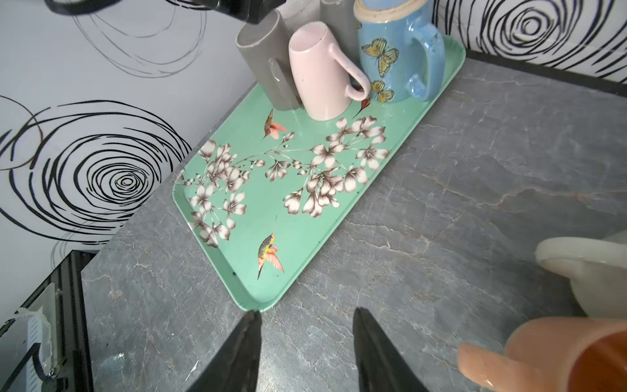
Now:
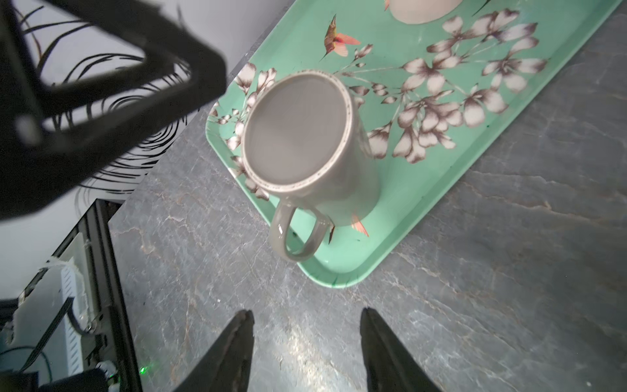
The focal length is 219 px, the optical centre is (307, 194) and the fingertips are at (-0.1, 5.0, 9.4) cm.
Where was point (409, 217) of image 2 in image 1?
[309, 256]
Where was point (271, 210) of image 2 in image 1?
[219, 255]
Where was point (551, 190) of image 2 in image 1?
[390, 235]
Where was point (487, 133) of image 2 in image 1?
[356, 196]
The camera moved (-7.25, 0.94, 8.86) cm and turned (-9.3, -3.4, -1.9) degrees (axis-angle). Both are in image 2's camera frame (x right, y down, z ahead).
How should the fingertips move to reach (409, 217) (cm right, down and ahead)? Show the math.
In image 1: (309, 256)
Lens distortion: small
With the camera's turn undone = (309, 256) rotated by (9.3, 3.4, 1.9) degrees = (320, 219)
Disparity in x = 320 - 409 = -89 px
Pixels from centre = 320 - 307 = 13 px
Depth = (focal length × move right - pixels from centre × move ahead) / disparity = (219 × (-7.25) - 13 × 8.86) / (-89) = (-1587.75 - 115.18) / (-89) = -1702.93 / (-89) = 19.1 cm
Right of the camera = (x - centre x) × depth / focal length = (409 - 307) × 19.1 / 219 = 8.9 cm
Down from the camera = (y - centre y) × depth / focal length = (217 - 194) × 19.1 / 219 = 2.0 cm
Offset = (right, down, depth) - fingertips = (8.9, 2.0, 19.1) - (-0.1, 5.0, 9.4) = (9.0, -3.0, 9.7) cm
Between the fingers? no
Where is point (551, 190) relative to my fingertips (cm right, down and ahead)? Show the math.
In image 1: (390, 235)
Lens distortion: small
With the camera's turn undone = (390, 235) rotated by (9.3, 3.4, 1.9) degrees = (403, 202)
Disparity in x = 403 - 551 = -148 px
Pixels from centre = 403 - 307 = 96 px
Depth = (focal length × move right - pixels from centre × move ahead) / disparity = (219 × (-7.25) - 96 × 8.86) / (-148) = (-1587.75 - 850.56) / (-148) = -2438.31 / (-148) = 16.5 cm
Right of the camera = (x - centre x) × depth / focal length = (551 - 307) × 16.5 / 219 = 18.4 cm
Down from the camera = (y - centre y) × depth / focal length = (190 - 194) × 16.5 / 219 = -0.3 cm
Offset = (right, down, depth) - fingertips = (18.4, -0.3, 16.5) - (-0.1, 5.0, 9.4) = (18.5, -5.3, 7.1) cm
Between the fingers? no
